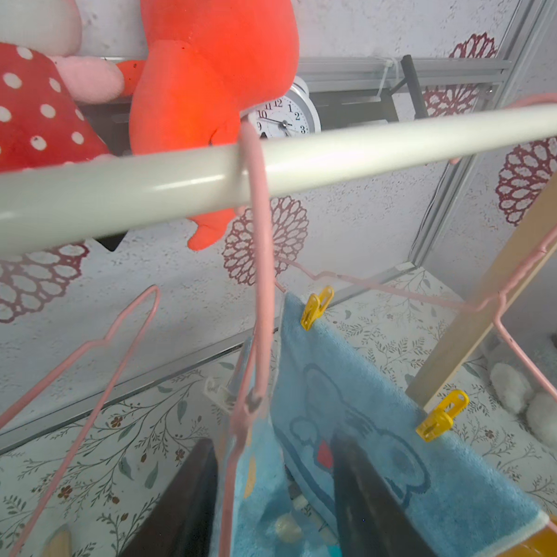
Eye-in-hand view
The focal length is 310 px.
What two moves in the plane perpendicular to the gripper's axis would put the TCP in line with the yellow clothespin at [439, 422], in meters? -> The sideways and vertical offset from the gripper's axis to the yellow clothespin at [439, 422] is 0.115 meters to the right and 0.106 meters down.
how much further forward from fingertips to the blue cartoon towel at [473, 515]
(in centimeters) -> 6.8 centimeters.
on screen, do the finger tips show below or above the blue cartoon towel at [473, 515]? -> In the picture, the finger tips are above the blue cartoon towel at [473, 515].
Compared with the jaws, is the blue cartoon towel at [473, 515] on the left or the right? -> My answer: right.
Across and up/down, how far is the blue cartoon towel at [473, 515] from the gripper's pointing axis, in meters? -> Move the gripper 0.141 meters to the right and 0.164 meters down.
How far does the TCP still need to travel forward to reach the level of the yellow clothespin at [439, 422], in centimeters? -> That'd be 9.6 centimeters.
